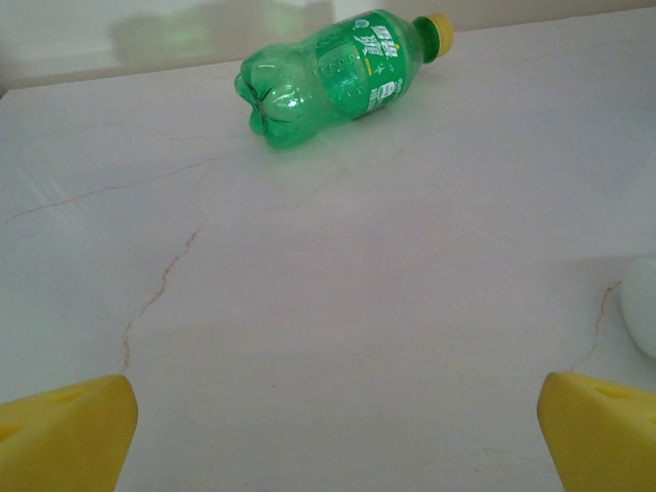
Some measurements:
What's the depth to point x=43, y=473 in cm? The camera is 6.7 cm from point x=43, y=473.
Depth reading at the lone green bottle at x=338, y=75 in cm? It's roughly 24.7 cm from the lens.
point x=384, y=268 vs point x=32, y=464, which is further away That's point x=384, y=268.
